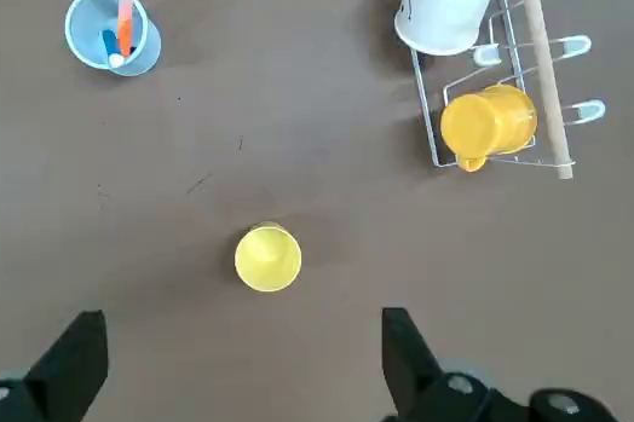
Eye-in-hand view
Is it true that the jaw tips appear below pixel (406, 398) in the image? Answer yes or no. no
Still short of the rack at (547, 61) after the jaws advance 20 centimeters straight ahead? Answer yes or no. yes
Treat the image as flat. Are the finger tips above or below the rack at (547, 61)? below
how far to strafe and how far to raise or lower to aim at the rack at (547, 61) 26.8 centimeters right and 10.3 centimeters up
